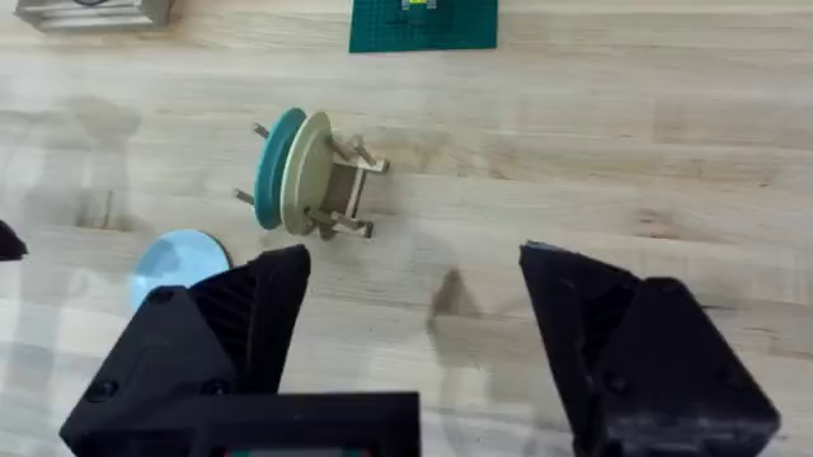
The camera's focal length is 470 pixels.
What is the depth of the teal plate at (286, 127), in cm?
40.7
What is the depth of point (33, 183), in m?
0.563
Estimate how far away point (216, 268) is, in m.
0.492
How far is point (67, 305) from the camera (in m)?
0.523
